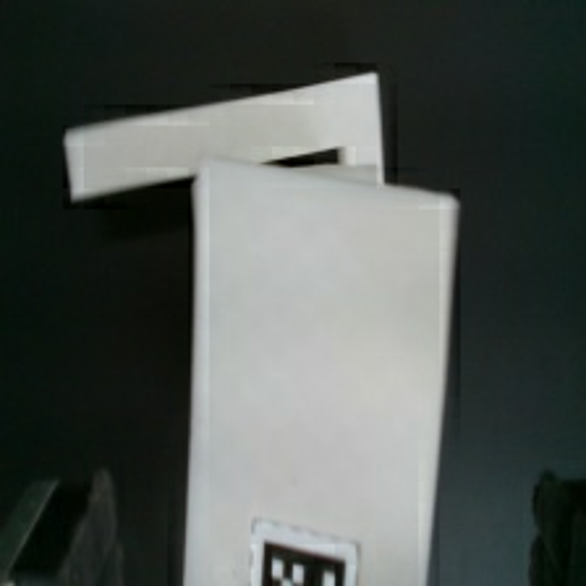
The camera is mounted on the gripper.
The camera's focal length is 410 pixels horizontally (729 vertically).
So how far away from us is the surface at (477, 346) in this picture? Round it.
27 centimeters
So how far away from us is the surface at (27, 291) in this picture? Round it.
25 centimeters
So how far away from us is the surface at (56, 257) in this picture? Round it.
25 centimeters
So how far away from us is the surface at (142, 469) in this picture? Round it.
27 centimeters
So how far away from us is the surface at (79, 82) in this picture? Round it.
24 centimeters
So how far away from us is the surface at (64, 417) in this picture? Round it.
26 centimeters
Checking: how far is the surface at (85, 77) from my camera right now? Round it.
24 centimeters
